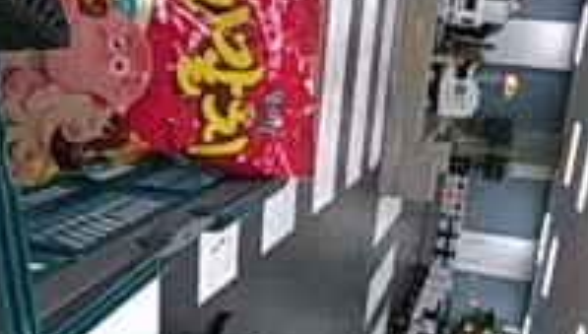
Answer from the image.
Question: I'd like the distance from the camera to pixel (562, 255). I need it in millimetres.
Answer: Somewhere near 10899 millimetres.

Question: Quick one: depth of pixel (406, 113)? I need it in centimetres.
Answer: Around 703.3 centimetres.

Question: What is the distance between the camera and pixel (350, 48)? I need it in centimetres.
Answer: Its depth is about 457.3 centimetres.

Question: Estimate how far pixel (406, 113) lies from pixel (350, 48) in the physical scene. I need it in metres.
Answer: They're about 2.607 metres apart.

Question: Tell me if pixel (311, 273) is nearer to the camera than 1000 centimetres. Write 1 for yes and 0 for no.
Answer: 1

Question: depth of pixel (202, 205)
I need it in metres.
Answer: 0.379 metres.

